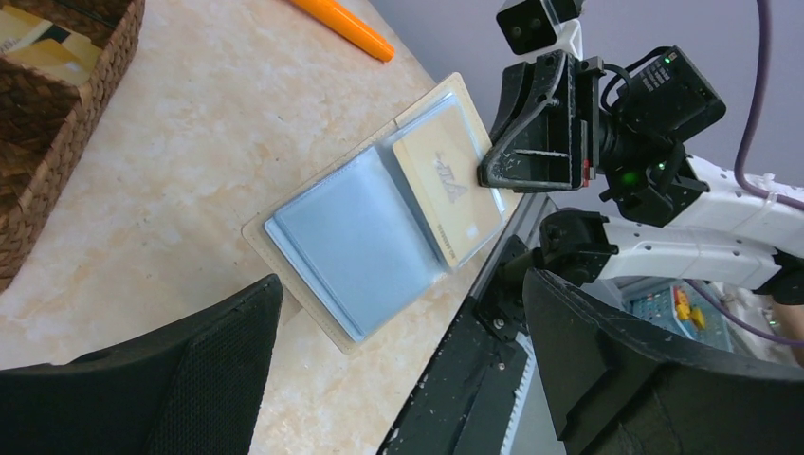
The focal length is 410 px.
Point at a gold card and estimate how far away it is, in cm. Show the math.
Position in the image: (436, 155)
Endpoints: (423, 123), (481, 245)
Apparent size = √((481 − 423)² + (245 − 123)²) = 135 px
Actual size ≈ 8.7 cm
Depth = focal length × actual size / apparent size = 410 × 8.7 / 135 = 26.4 cm
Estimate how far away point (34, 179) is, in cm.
21.0
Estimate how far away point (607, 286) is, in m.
0.80
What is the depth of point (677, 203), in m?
0.39
